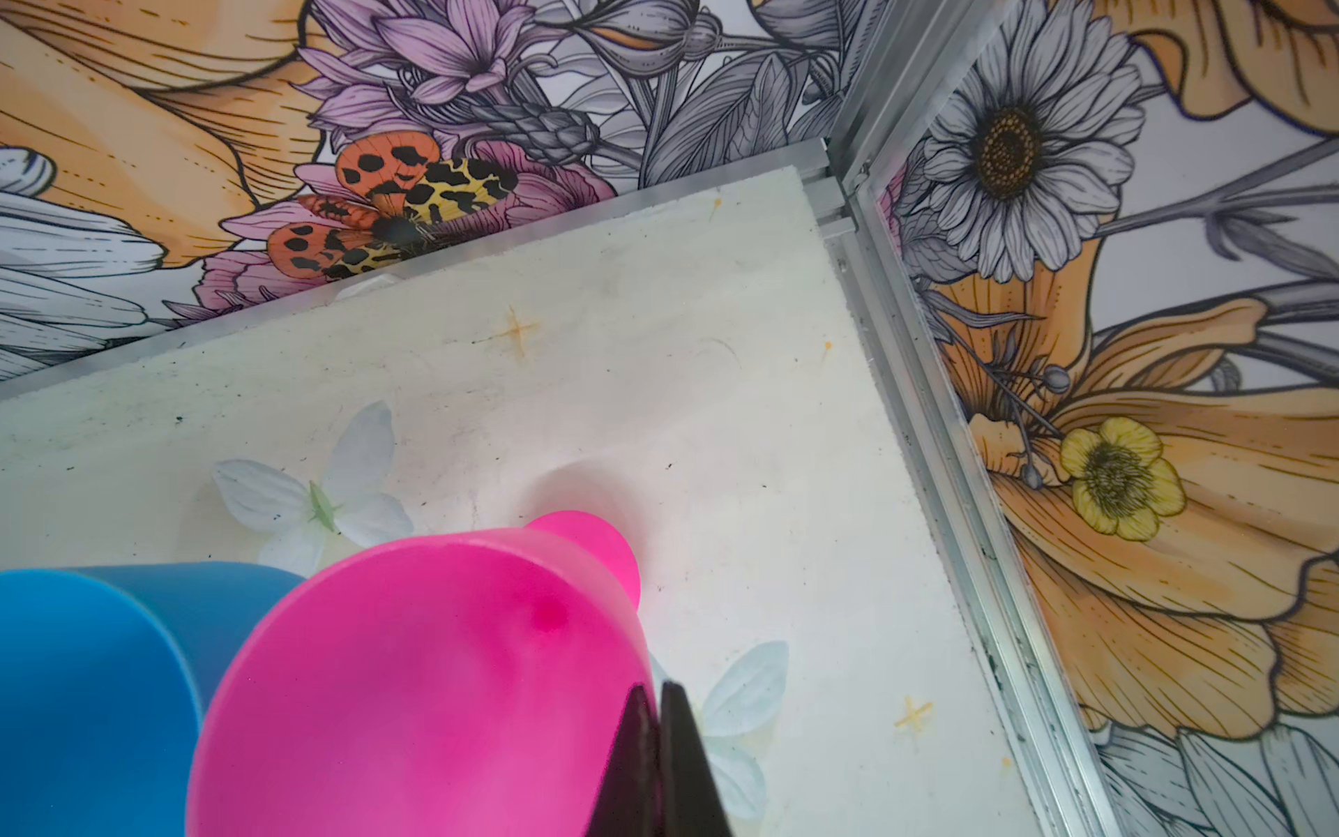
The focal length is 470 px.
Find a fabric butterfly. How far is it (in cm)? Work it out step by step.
Position in the image: (420, 190)
Edges: (268, 237), (492, 163)
Apparent size = sqrt((492 - 268)^2 + (237 - 163)^2) = 236 px
Actual size: about 13.0 cm
Distance = focal length * actual size / apparent size = 470 * 13.0 / 236 = 25.9 cm
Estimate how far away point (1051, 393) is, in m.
0.263
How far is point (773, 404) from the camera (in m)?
0.282
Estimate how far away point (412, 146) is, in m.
0.237
